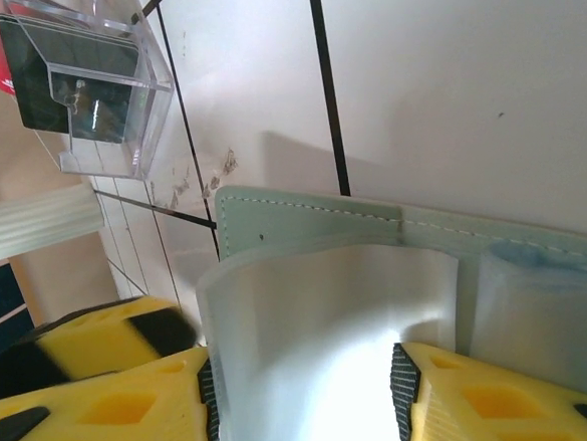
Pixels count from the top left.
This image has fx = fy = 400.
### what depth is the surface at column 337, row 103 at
0.099 m

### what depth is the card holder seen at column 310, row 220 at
0.113 m

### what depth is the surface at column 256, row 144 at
0.136 m

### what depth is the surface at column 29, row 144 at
0.492 m

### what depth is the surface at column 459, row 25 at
0.068 m

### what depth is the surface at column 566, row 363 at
0.070 m

